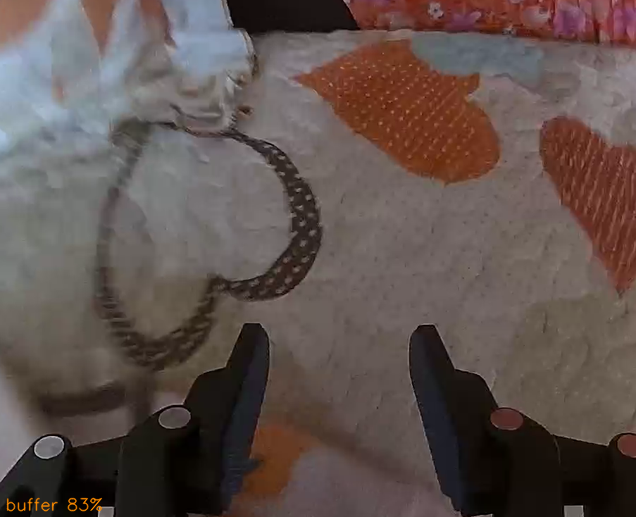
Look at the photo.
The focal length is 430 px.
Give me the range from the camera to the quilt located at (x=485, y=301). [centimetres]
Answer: 16.4 cm
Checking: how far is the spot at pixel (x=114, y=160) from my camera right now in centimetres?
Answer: 19.2 cm
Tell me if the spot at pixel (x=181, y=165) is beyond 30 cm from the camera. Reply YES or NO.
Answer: NO
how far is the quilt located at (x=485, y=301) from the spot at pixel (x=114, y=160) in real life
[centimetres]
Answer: 18.1 cm
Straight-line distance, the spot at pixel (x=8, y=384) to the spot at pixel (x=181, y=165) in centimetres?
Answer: 12.5 cm
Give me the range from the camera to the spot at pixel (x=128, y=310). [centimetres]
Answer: 16.6 cm
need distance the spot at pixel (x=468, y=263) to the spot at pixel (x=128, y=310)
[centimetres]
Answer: 14.1 cm
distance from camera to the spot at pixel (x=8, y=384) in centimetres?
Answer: 13.9 cm
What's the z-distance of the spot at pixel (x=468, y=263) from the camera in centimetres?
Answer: 17.0 cm
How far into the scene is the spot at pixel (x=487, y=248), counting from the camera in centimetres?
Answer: 17.3 cm
